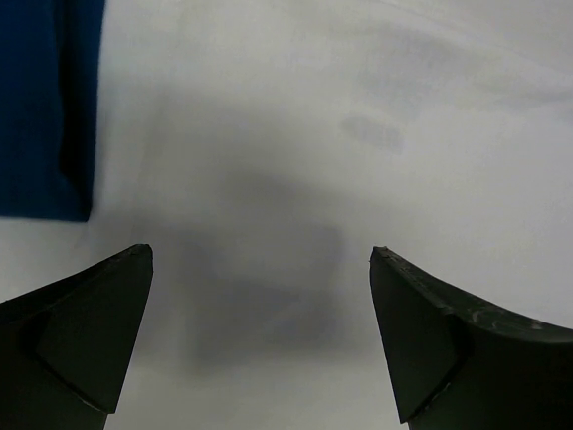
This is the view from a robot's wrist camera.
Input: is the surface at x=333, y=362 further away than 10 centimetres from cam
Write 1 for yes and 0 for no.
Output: 1
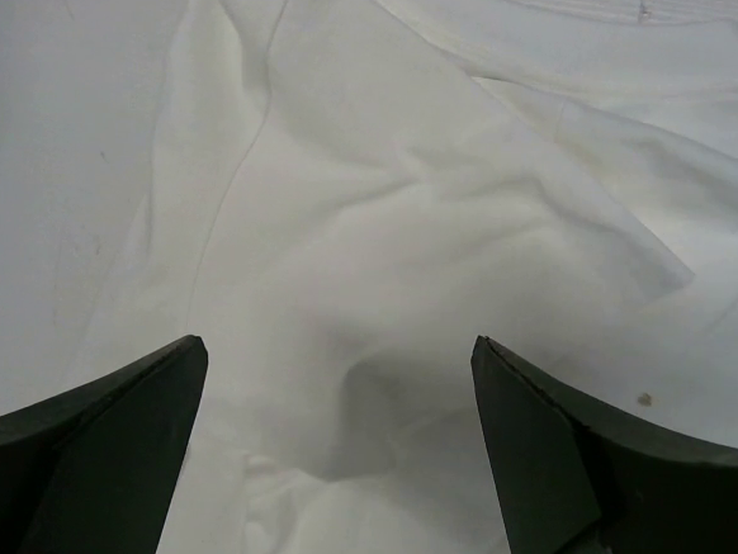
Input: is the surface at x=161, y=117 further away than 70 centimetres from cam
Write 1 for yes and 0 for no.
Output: 0
